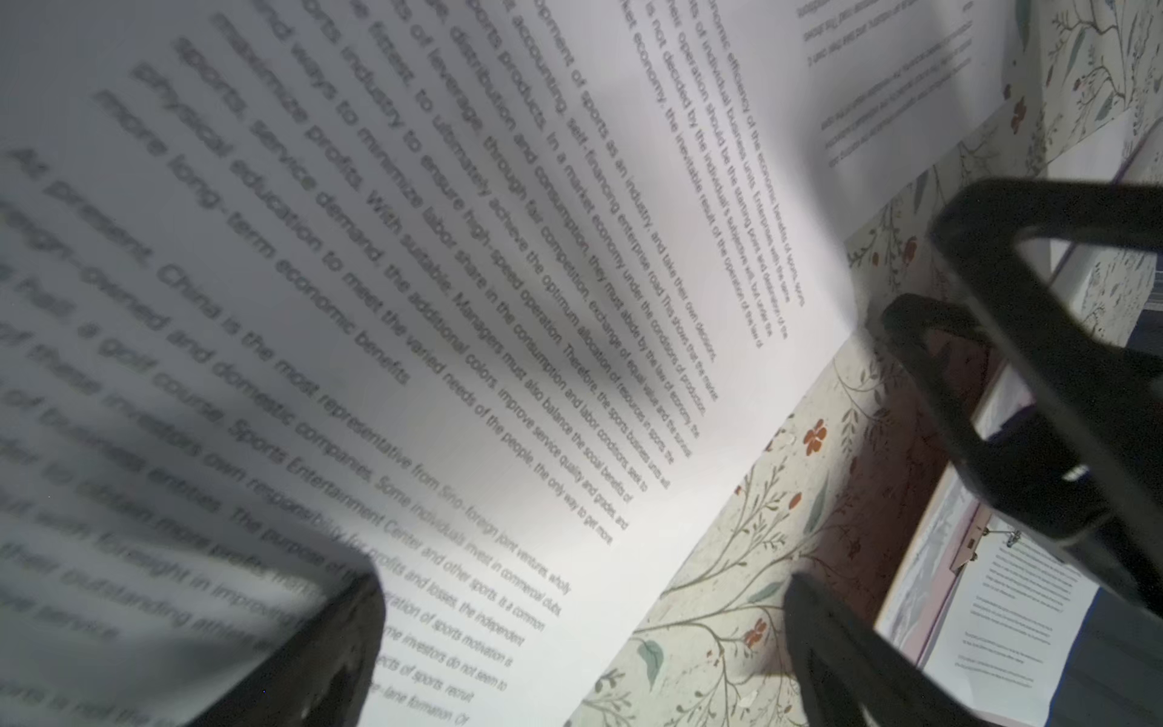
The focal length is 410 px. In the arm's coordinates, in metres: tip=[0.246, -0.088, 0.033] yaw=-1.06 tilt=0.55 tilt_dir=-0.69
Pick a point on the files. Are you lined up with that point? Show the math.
Files: at (440, 283)
Spot straight below the gripper: (532, 533)
Offset right in the picture ≈ -0.019 m
Offset up in the picture ≈ 0.067 m
Picture right, in the arm's axes = (cos(yaw), sin(yaw)) = (cos(-1.06), sin(-1.06)) = (0.489, -0.872)
Picture up, in the arm's axes = (-sin(yaw), cos(yaw)) = (0.872, 0.489)
Move = offset right × picture right + offset up × picture up = -0.019 × (0.489, -0.872) + 0.067 × (0.872, 0.489) = (0.049, 0.049) m
New position = tip + move = (0.246, -0.088) + (0.049, 0.049) = (0.295, -0.039) m
Distance to move = √(0.049² + 0.049²) = 0.069 m
Lined up (within 0.02 m)? 0.069 ≥ 0.02, so no
